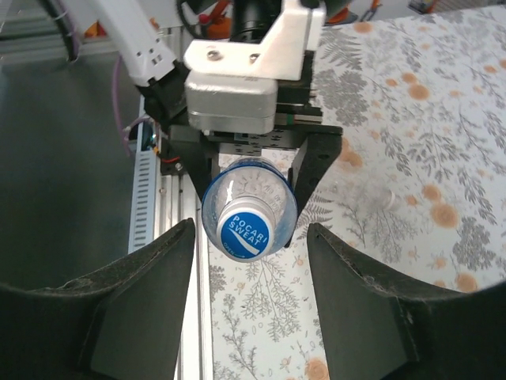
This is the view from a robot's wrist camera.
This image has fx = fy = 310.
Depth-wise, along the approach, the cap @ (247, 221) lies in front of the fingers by 0.6 centimeters.
